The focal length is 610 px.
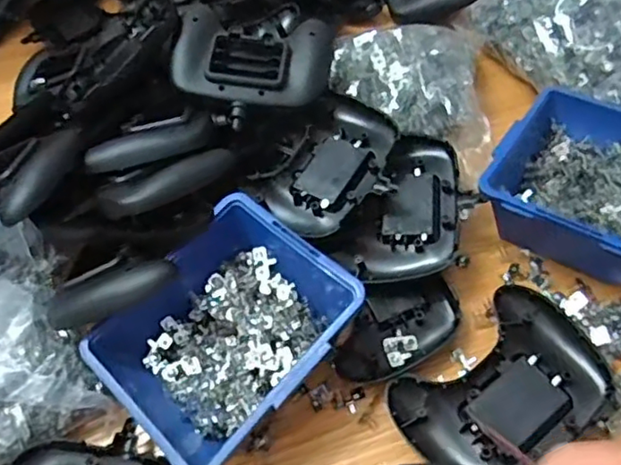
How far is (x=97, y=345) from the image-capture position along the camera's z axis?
37.4 centimetres

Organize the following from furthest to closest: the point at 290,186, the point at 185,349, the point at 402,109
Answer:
the point at 402,109 > the point at 290,186 > the point at 185,349

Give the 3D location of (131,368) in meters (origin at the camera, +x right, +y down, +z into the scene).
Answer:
(-0.110, 0.084, 0.383)

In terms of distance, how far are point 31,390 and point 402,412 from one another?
0.220 m

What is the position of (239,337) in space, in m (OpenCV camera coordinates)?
(-0.045, 0.067, 0.393)

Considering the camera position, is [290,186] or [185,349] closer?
[185,349]

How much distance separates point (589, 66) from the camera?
46.2cm

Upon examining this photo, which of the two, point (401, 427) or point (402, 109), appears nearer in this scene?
point (401, 427)

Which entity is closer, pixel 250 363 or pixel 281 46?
pixel 250 363

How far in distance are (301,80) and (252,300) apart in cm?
16.6

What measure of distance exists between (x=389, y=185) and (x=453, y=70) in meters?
0.130

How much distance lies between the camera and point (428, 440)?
14.07 inches

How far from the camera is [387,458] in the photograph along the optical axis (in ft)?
1.169

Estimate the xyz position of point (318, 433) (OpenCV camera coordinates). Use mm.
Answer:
(5, 122, 375)

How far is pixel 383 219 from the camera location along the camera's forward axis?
16.71 inches

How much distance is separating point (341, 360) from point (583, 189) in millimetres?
217

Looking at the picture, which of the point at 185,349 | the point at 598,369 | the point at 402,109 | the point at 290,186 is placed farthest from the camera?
the point at 402,109

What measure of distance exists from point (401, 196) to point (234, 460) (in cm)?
20.3

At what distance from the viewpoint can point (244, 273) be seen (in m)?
0.413

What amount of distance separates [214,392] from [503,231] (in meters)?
0.230

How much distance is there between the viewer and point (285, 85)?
0.443m

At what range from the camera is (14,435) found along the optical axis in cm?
37.0

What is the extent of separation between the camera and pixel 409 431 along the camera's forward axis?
36.1 centimetres
